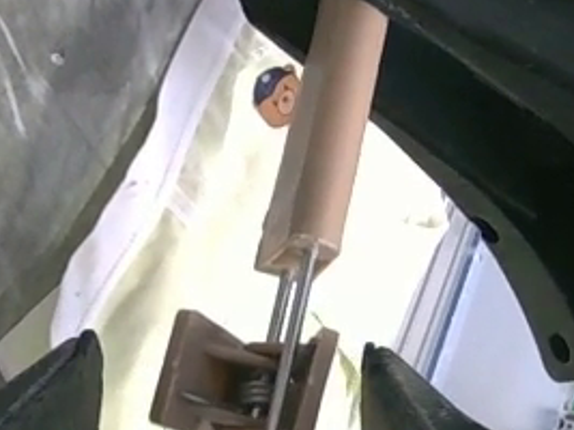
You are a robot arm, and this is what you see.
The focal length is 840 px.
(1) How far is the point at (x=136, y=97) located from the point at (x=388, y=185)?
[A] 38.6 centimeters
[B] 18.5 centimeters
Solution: [B]
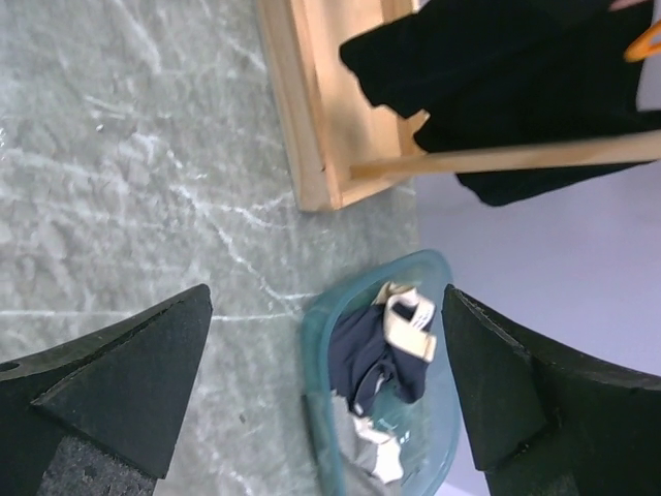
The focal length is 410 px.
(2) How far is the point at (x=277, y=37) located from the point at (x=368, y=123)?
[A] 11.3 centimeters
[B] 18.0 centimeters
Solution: [B]
